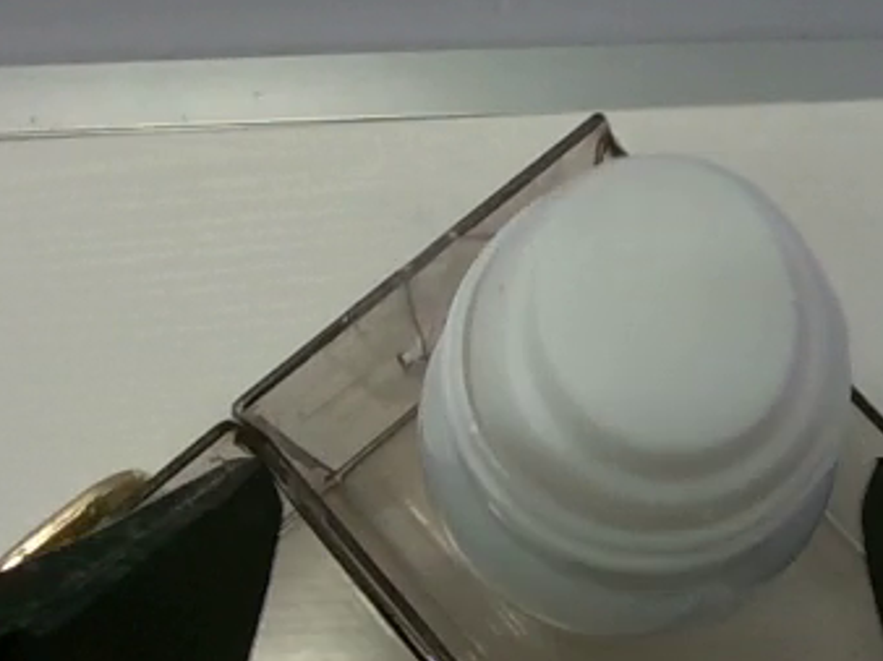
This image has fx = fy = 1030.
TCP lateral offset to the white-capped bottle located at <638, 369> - Right: 5 mm.
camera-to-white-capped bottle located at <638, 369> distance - 69 mm.
